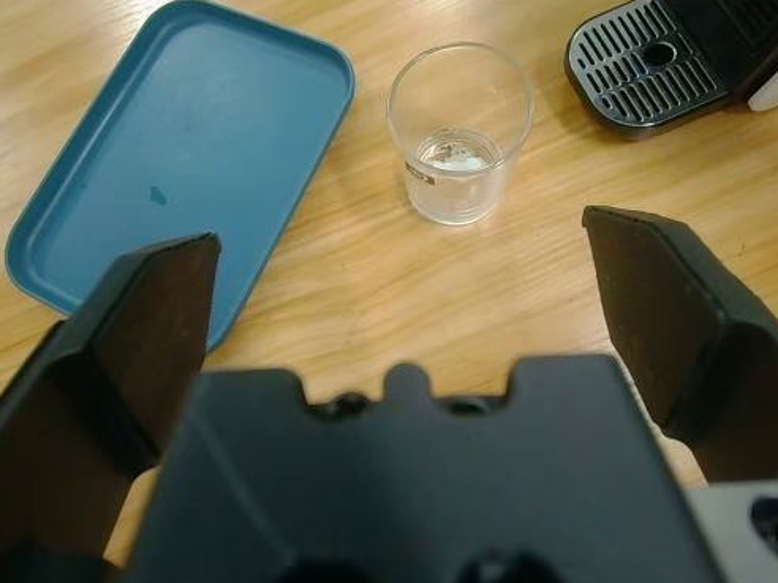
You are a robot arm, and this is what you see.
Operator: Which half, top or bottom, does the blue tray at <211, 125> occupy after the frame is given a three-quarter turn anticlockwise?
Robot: Top
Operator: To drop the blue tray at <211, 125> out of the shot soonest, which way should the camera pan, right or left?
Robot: Right
